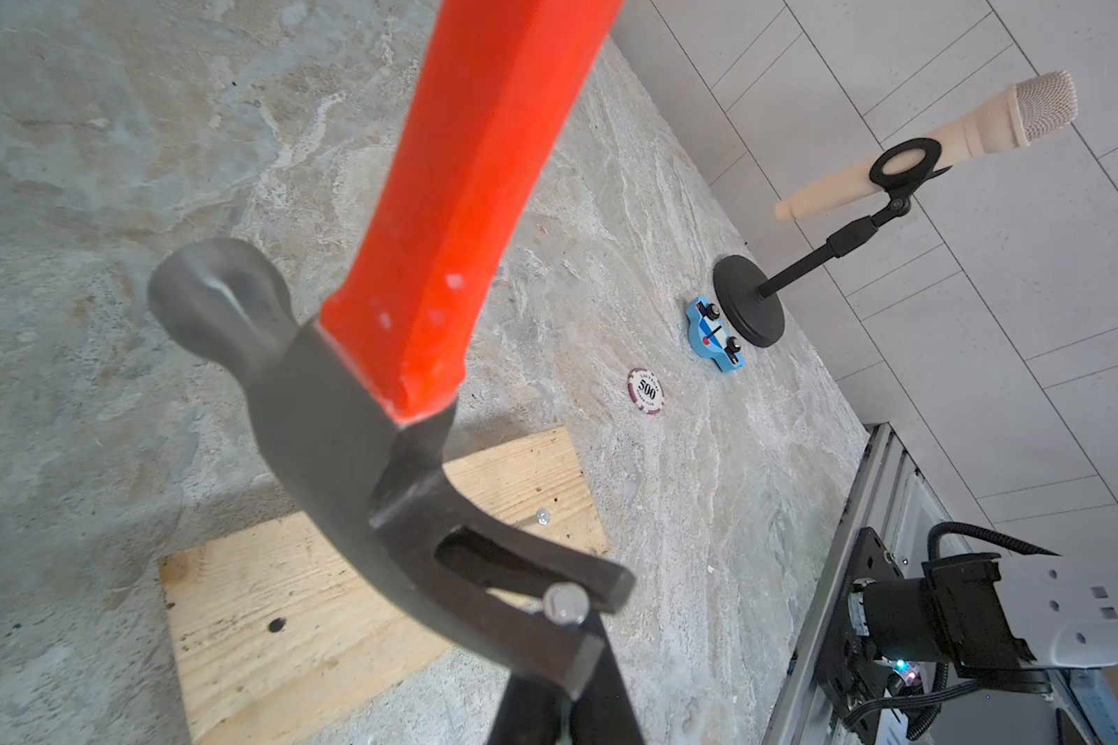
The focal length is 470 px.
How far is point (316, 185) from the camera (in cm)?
30.2
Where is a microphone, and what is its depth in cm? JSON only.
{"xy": [1034, 108], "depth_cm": 35.8}
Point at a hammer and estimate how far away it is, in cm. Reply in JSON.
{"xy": [351, 381], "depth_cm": 6.8}
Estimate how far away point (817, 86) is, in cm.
57.1
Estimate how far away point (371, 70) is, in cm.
36.6
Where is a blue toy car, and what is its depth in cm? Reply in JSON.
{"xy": [714, 343], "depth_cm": 46.3}
